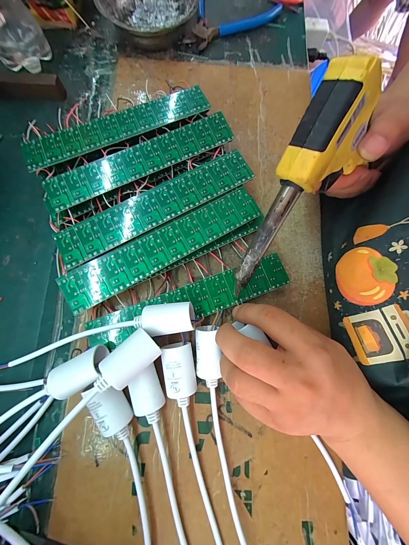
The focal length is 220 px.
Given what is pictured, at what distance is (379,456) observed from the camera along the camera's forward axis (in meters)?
0.16

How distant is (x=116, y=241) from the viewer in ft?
0.69

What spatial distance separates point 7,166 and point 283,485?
0.45 m

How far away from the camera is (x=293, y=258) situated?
25.1 cm

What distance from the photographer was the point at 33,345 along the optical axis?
222 mm

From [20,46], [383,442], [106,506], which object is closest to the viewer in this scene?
[383,442]

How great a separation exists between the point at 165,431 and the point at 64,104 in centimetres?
39.8

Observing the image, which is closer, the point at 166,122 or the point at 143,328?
the point at 143,328

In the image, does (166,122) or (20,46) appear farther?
(20,46)

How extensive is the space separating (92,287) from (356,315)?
242 mm

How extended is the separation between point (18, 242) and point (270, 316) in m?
0.27

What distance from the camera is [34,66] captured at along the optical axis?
293mm

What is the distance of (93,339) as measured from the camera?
8.34 inches

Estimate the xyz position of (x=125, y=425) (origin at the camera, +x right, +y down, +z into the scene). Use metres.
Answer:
(-0.067, 0.130, 0.190)

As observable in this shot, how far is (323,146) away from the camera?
15.1 centimetres

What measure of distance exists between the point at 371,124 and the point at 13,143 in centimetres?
37.9

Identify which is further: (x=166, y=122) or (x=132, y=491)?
(x=166, y=122)

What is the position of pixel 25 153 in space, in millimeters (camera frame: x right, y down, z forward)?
(-186, -124, 232)

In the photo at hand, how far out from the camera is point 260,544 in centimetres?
19.4

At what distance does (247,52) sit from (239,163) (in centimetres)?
21.2

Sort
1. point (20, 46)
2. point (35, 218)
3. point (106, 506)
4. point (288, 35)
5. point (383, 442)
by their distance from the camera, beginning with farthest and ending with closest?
1. point (288, 35)
2. point (20, 46)
3. point (35, 218)
4. point (106, 506)
5. point (383, 442)

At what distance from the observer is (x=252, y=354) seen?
150 mm

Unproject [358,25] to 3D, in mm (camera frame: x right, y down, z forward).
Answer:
(696, -1115, 1011)
